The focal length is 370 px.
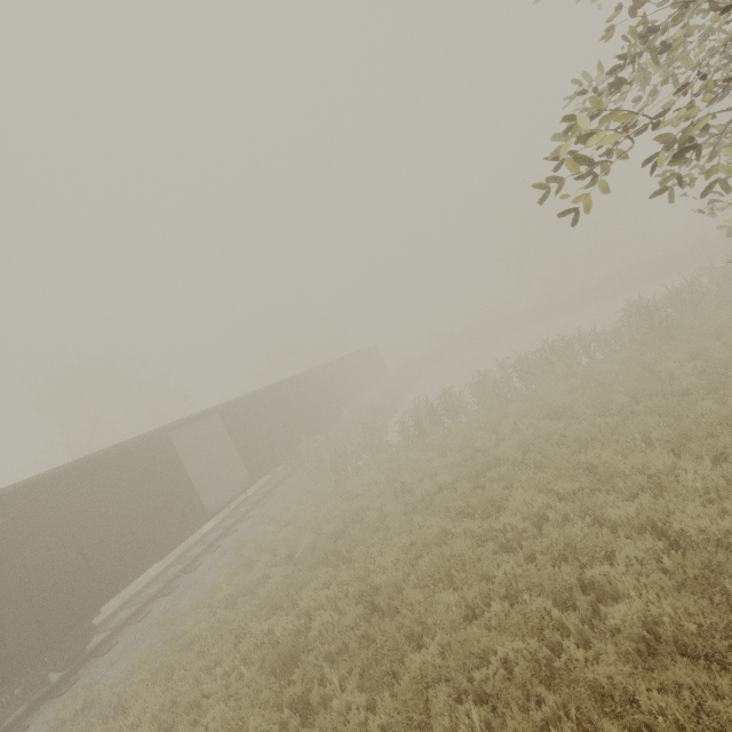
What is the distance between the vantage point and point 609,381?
1245cm

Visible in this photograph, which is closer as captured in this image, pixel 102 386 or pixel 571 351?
pixel 571 351

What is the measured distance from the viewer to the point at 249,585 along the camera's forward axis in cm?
1008

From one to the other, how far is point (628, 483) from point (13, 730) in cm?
1375

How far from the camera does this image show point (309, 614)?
773 cm

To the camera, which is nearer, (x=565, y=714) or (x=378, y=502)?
(x=565, y=714)

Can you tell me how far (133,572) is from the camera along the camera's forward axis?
10.4 metres

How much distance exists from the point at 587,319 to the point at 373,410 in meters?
18.7

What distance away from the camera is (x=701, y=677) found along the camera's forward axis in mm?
3590

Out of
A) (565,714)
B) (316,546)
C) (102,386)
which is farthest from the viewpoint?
(102,386)

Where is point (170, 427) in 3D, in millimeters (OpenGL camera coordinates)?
(-7093, -2226, -13312)

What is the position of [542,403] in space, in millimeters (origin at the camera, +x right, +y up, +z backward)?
(6194, -1303, -12828)

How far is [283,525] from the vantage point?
14062mm

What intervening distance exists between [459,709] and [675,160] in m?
6.41

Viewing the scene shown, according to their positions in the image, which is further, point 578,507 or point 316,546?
point 316,546

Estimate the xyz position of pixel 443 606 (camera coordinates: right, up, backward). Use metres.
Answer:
(1.21, -3.78, -5.74)

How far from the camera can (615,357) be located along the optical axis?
13859mm

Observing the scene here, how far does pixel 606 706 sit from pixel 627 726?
44 cm

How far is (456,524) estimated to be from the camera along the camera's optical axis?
838 cm

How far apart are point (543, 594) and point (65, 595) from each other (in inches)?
424

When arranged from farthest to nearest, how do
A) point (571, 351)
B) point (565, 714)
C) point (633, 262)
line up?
point (633, 262) → point (571, 351) → point (565, 714)

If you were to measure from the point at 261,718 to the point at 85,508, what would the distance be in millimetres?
7820

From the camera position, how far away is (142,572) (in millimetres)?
10617
